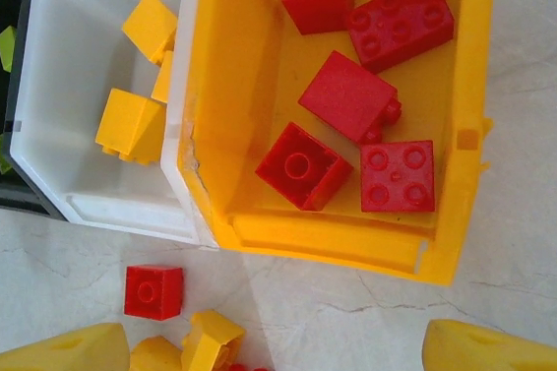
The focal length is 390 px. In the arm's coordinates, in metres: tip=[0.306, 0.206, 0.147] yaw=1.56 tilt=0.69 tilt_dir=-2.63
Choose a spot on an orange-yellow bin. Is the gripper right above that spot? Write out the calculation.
Orange-yellow bin: at (332, 240)
Going straight down, the gripper lands at: (364, 287)
Gap right in the image ~ -0.007 m
Gap up in the image ~ 0.025 m
Image right, in the arm's axes = (cos(yaw), sin(yaw)) = (cos(1.56), sin(1.56)) = (0.011, 1.000)
Image up, in the arm's axes = (-sin(yaw), cos(yaw)) = (-1.000, 0.011)
Move = gap right * image right + gap up * image up = -0.007 * (0.011, 1.000) + 0.025 * (-1.000, 0.011) = (-0.025, -0.007) m
Target = tip + move = (0.306, 0.206) + (-0.025, -0.007) = (0.281, 0.199) m
Distance to move = sqrt((-0.025)**2 + (-0.007)**2) = 0.026 m
Lined up (within 0.02 m)? 0.026 >= 0.02, so no
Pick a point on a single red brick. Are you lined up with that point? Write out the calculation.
Single red brick: at (154, 291)
Going straight down, the gripper lands at: (364, 287)
Gap right in the image ~ -0.128 m
Gap up in the image ~ -0.005 m
Image right, in the arm's axes = (cos(yaw), sin(yaw)) = (cos(1.56), sin(1.56)) = (0.011, 1.000)
Image up, in the arm's axes = (-sin(yaw), cos(yaw)) = (-1.000, 0.011)
Move = gap right * image right + gap up * image up = -0.128 * (0.011, 1.000) + (-0.005) * (-1.000, 0.011) = (0.004, -0.128) m
Target = tip + move = (0.306, 0.206) + (0.004, -0.128) = (0.310, 0.078) m
Distance to move = sqrt(0.004**2 + (-0.128)**2) = 0.128 m
Lined up (within 0.02 m)? 0.128 >= 0.02, so no
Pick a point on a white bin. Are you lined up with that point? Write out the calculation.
White bin: at (105, 210)
Going straight down, the gripper lands at: (364, 287)
Gap right in the image ~ -0.151 m
Gap up in the image ~ 0.046 m
Image right, in the arm's axes = (cos(yaw), sin(yaw)) = (cos(1.56), sin(1.56)) = (0.011, 1.000)
Image up, in the arm's axes = (-sin(yaw), cos(yaw)) = (-1.000, 0.011)
Move = gap right * image right + gap up * image up = -0.151 * (0.011, 1.000) + 0.046 * (-1.000, 0.011) = (-0.048, -0.150) m
Target = tip + move = (0.306, 0.206) + (-0.048, -0.150) = (0.258, 0.056) m
Distance to move = sqrt((-0.048)**2 + (-0.150)**2) = 0.157 m
Lined up (within 0.02 m)? 0.157 >= 0.02, so no
